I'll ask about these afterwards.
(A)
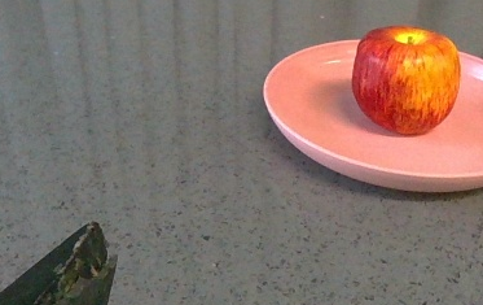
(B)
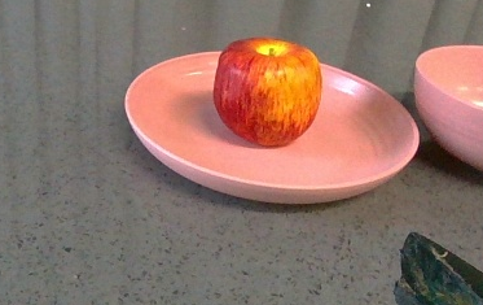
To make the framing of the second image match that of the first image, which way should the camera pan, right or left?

Left

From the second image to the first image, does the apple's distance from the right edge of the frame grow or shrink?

Shrink

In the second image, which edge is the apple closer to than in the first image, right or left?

Left

